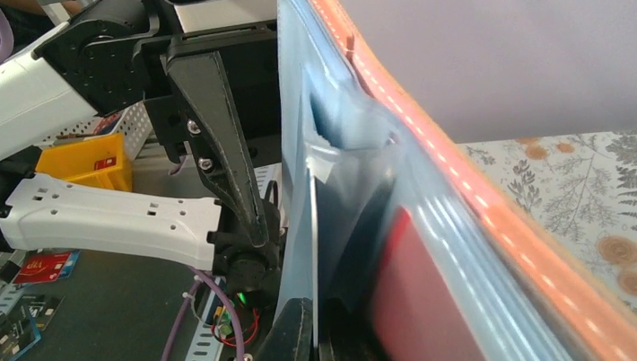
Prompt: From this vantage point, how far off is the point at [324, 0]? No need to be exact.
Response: 8 cm

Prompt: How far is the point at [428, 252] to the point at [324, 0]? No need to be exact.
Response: 6 cm

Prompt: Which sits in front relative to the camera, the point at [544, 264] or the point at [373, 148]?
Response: The point at [544, 264]

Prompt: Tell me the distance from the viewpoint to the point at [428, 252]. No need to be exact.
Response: 6 cm

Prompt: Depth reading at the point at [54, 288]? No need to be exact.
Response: 59 cm

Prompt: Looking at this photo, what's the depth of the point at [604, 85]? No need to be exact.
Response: 55 cm

